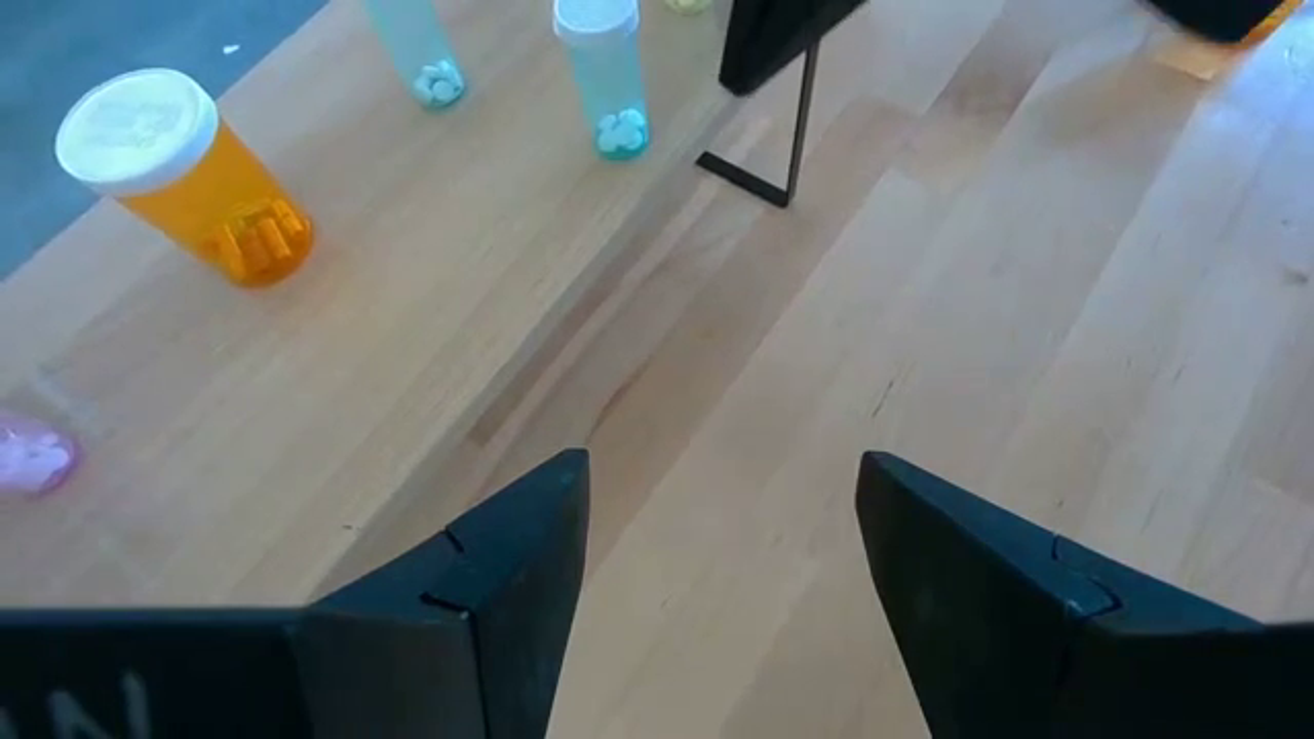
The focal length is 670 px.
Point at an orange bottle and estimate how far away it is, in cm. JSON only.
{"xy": [148, 146], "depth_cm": 20.1}
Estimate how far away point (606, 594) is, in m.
0.342
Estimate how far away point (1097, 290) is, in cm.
38.4
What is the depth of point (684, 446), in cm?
36.9
